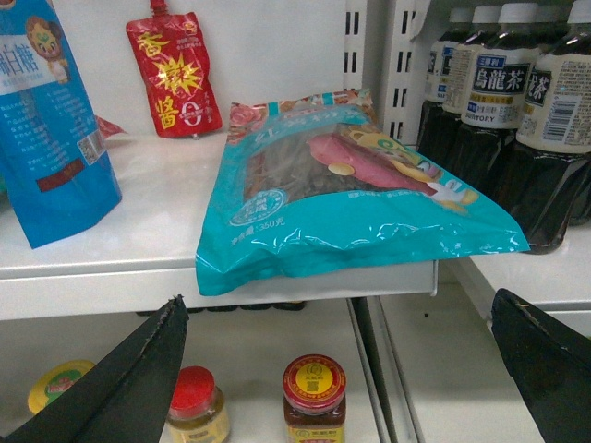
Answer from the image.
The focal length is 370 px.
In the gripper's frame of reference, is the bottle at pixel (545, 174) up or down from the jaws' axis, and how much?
The up/down offset of the bottle at pixel (545, 174) from the tool axis, in the gripper frame, is 4.8 cm down.
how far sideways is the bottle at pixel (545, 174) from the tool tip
Around 20.1 cm right.
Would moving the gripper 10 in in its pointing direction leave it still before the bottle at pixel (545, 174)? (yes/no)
no
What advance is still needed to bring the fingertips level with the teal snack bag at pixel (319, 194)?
It's 15.8 cm.
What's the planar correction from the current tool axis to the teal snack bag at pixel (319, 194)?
The gripper should go 0.4 cm right and 3.8 cm down.
